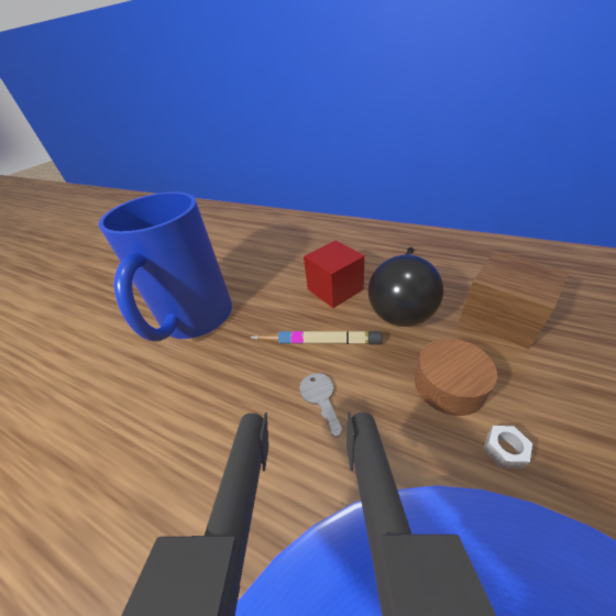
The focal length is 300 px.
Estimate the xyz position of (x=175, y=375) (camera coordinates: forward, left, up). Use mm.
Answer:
(232, 103, -53)

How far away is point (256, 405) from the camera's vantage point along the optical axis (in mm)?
207

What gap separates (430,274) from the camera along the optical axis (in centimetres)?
21.3

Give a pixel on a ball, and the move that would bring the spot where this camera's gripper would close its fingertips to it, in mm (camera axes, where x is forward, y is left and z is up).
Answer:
(405, 290), offset (71, -69, 69)

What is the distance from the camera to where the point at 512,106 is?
1.560 ft

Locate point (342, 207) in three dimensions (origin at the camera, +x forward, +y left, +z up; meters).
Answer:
(0.718, -0.083, 0.242)

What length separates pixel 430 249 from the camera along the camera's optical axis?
1.072 feet

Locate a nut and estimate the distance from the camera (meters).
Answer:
(512, 439), 0.170 meters

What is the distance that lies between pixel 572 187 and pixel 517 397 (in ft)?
1.694

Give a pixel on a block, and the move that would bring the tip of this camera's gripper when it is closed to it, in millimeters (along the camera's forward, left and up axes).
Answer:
[334, 273], offset (109, -23, 85)

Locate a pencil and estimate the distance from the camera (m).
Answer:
(323, 337), 0.235 m

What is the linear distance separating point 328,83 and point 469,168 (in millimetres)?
310

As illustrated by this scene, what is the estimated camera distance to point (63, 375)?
243mm

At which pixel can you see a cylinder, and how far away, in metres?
[454, 376], 0.183 metres

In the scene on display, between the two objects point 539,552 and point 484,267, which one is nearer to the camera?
point 539,552

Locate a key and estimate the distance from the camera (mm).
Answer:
[321,398], 202 mm

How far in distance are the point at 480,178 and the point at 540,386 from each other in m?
0.494

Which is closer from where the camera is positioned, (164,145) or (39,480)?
(39,480)

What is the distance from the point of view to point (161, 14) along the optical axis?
617mm

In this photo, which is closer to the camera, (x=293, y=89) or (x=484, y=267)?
(x=484, y=267)

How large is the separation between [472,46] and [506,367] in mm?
512

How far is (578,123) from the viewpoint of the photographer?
1.496 ft

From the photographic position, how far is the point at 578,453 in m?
0.166
